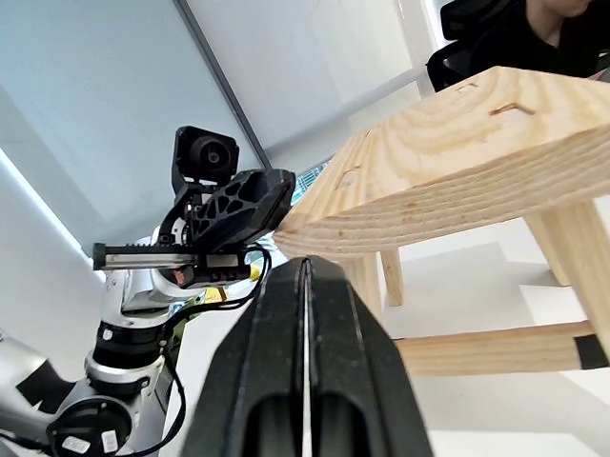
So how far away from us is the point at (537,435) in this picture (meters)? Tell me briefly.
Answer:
The point at (537,435) lies at roughly 0.217 meters from the camera.
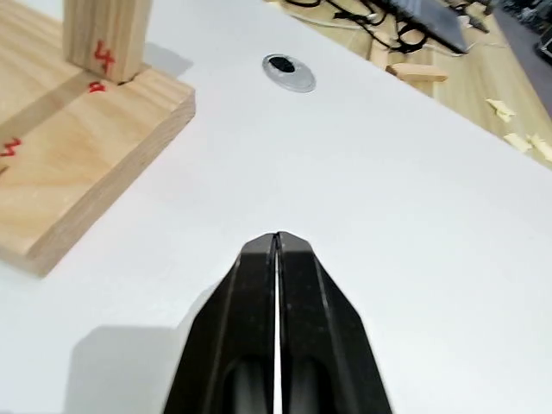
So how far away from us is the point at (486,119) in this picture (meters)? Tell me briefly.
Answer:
The point at (486,119) lies at roughly 0.391 meters from the camera.
